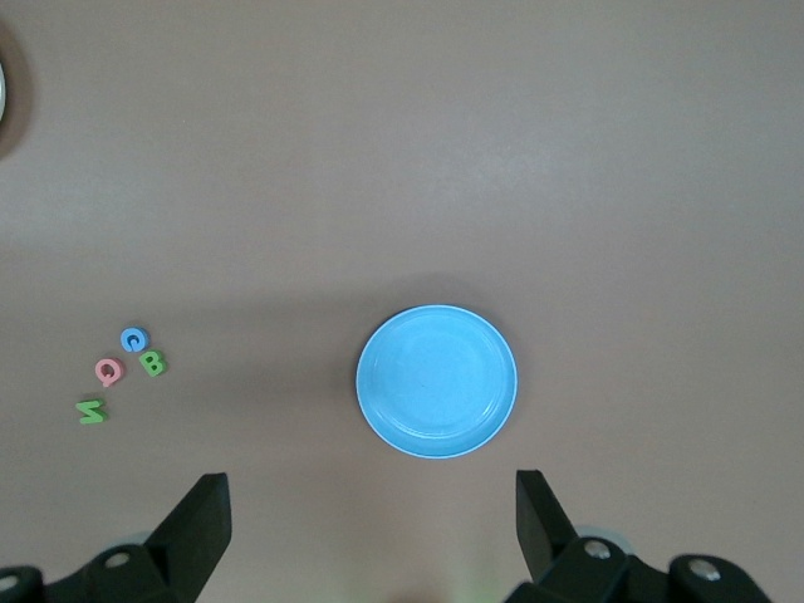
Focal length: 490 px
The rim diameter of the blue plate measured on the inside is 7.3 in.
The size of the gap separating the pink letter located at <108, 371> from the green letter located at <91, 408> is 0.9 in.
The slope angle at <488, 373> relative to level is 13 degrees.
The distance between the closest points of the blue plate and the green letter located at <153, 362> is 9.8 in.
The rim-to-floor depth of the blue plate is 0.7 in.
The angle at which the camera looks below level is 81 degrees.
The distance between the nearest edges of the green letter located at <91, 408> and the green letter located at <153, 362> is 3.0 in.
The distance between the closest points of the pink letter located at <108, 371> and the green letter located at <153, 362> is 1.0 in.
